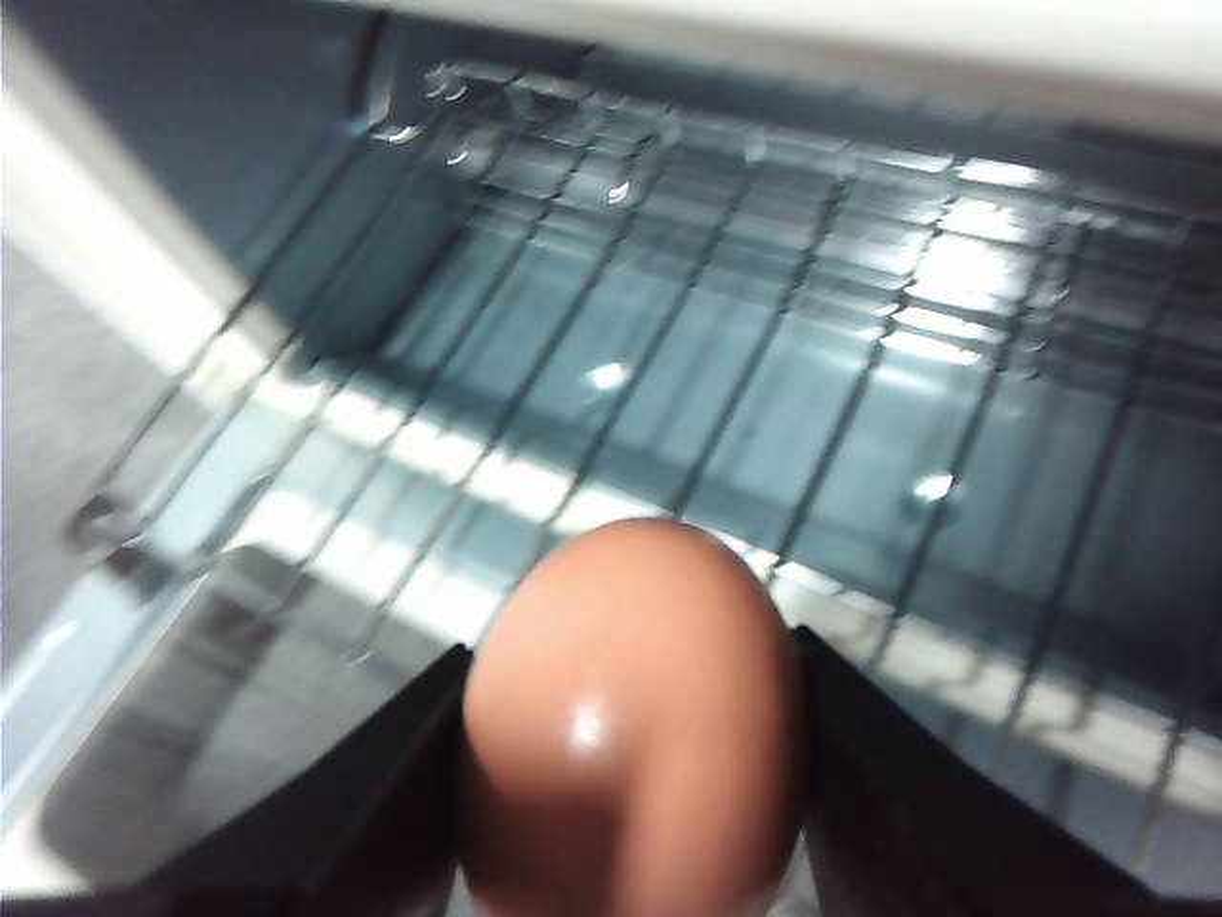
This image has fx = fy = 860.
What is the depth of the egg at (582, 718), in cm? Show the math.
True size: about 3.7 cm
Edges: (464, 718), (800, 718)
Apparent size = 800 - 464 = 336 px
Distance = focal length * true size / apparent size = 860 * 3.7 / 336 = 9.5 cm
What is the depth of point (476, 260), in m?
0.291
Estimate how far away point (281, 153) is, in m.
0.236
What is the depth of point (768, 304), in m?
0.257
